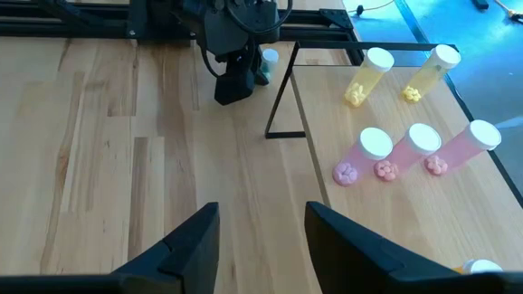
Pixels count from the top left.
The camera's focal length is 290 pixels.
**Question:** Sweeping upward from the bottom border of the picture, would the ribbed matt white plastic cap at (423, 138) be reached before the yellow bottle at (443, 60)?
**Answer:** yes

**Question:** For someone facing the lens head-on, which arm, left or right, would have to reach across their body to touch the ribbed matt white plastic cap at (423, 138)?
**Answer:** right

